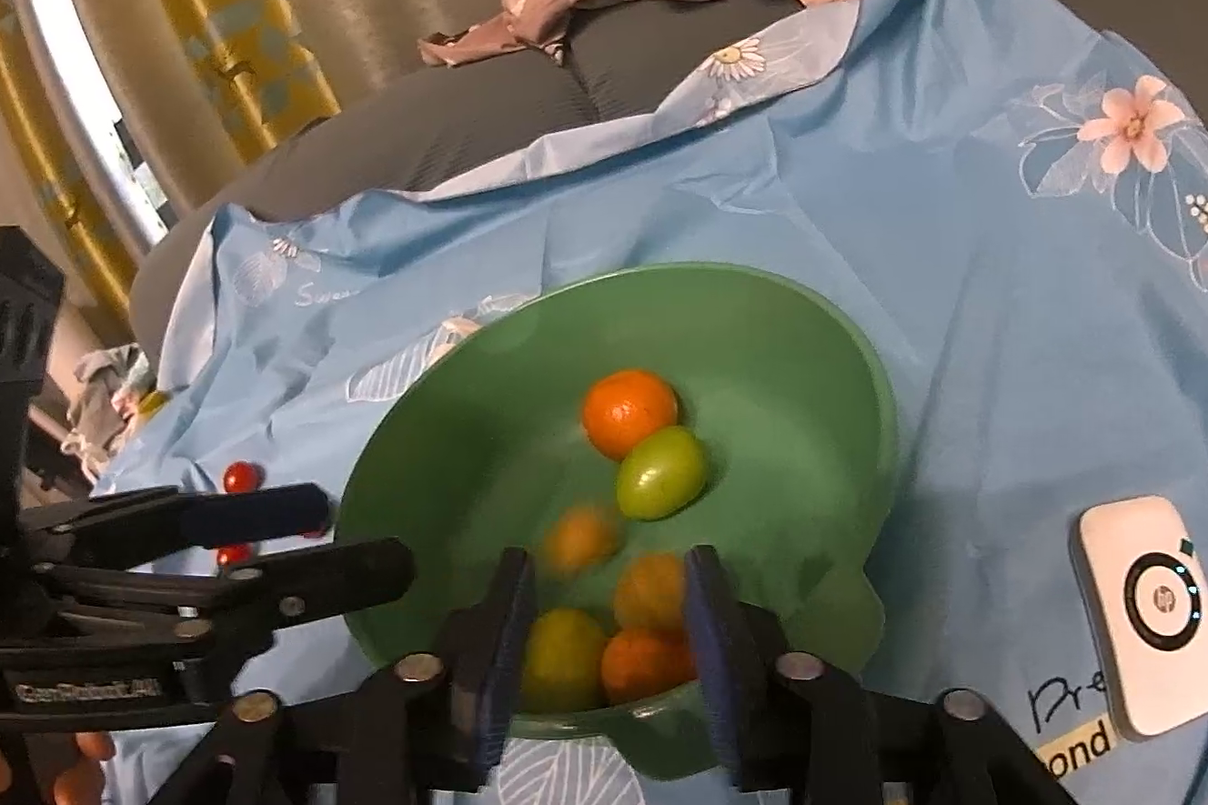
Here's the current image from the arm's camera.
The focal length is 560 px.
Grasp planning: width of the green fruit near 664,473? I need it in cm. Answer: 4.3 cm
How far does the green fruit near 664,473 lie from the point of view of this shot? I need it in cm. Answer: 22.9 cm
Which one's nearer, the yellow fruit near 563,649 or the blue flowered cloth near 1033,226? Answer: the yellow fruit
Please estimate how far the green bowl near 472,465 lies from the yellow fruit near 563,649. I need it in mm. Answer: 117 mm
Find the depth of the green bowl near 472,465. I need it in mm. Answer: 268 mm
